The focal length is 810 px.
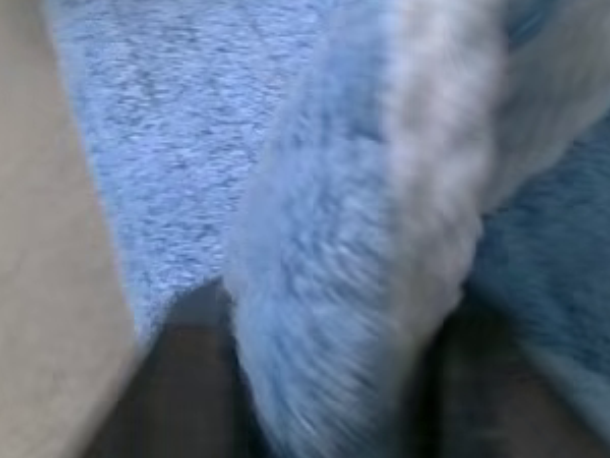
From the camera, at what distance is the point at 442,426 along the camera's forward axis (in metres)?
0.065

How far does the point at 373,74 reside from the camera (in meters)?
0.065

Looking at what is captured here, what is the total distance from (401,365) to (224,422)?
0.050ft

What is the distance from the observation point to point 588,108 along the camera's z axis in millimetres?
84

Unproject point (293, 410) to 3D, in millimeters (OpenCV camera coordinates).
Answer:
(-1, 15, 65)

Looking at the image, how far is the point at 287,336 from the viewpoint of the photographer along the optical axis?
6.5 centimetres

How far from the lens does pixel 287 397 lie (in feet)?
0.213

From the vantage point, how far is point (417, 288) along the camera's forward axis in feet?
0.212

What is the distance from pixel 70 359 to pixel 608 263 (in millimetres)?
99

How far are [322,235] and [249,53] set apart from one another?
66 millimetres

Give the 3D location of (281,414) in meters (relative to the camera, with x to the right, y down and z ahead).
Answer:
(-0.002, 0.015, 0.065)

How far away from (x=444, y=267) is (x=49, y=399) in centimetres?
10.6

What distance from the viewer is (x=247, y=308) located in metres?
0.069

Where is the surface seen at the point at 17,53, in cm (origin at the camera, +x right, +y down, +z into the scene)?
(-6.9, -4.2, 18.7)

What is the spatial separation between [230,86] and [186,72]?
0.013 meters

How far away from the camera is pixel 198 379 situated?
0.207ft

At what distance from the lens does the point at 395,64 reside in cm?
6.4
